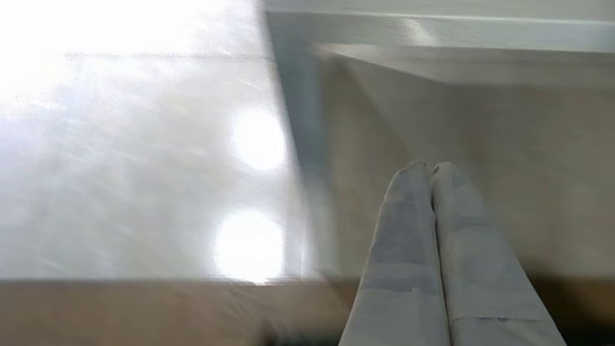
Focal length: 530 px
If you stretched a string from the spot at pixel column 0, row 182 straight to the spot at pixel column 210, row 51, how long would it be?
About 58.9 cm apart.
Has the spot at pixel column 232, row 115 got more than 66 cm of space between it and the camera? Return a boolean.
True
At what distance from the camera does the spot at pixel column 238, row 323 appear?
112.4 cm from the camera.
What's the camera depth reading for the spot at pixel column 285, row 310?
Its depth is about 112.3 cm.
